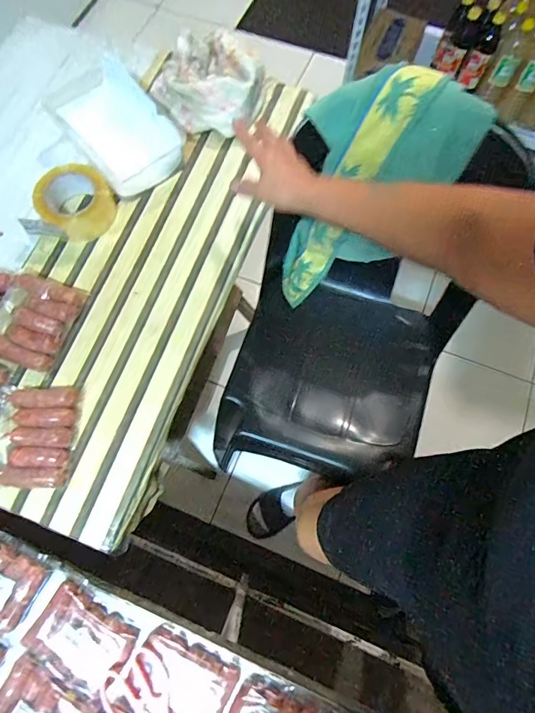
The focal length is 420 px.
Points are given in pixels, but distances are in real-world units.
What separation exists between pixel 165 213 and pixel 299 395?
40.8 centimetres

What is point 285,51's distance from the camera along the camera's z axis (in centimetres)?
189.6

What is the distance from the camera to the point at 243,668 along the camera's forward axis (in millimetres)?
541

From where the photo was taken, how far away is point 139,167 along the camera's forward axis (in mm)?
712

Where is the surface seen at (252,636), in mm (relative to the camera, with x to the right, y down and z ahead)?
(-35, 641, 946)

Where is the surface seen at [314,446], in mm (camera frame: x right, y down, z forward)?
(88, 172, 797)

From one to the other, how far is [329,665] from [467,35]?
5.971 feet

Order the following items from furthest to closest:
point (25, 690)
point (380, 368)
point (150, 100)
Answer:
point (380, 368), point (150, 100), point (25, 690)

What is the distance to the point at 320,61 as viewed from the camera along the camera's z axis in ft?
6.187

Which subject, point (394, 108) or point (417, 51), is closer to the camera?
point (394, 108)

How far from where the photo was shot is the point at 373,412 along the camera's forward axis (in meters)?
0.797

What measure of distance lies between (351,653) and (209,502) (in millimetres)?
521

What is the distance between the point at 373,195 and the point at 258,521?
96.7 cm

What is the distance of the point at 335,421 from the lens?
78.6cm

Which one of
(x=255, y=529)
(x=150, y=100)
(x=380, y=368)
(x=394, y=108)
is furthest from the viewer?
(x=255, y=529)

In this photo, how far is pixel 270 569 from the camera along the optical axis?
1.149m

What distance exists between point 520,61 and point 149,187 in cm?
129.5

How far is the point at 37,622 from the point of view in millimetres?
535

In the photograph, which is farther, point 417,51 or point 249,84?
point 417,51

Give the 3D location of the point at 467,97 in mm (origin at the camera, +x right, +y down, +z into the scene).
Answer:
(280, -362, 602)

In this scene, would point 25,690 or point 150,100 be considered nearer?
point 25,690

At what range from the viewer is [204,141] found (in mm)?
744

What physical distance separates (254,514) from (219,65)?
3.479 ft
